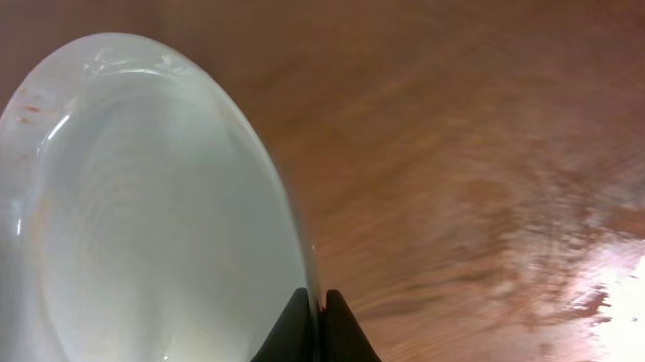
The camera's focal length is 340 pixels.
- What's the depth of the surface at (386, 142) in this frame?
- ~22.7 centimetres.
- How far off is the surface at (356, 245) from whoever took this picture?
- ~23.7 centimetres.
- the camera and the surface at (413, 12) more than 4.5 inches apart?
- Yep.
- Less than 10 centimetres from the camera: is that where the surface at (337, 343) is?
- Yep.
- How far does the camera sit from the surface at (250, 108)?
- ~24.3 centimetres.
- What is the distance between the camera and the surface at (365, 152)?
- ~23.0 centimetres.
